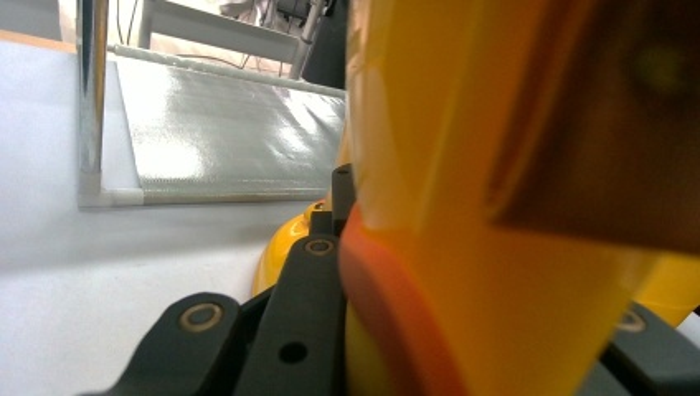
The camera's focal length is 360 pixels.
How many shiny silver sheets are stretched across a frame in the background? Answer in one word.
One
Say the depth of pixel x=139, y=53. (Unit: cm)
40.3 cm.
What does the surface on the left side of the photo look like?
A plain white surface
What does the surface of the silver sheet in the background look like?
It is shiny and slightly wrinkled, with bright patches of reflected light.
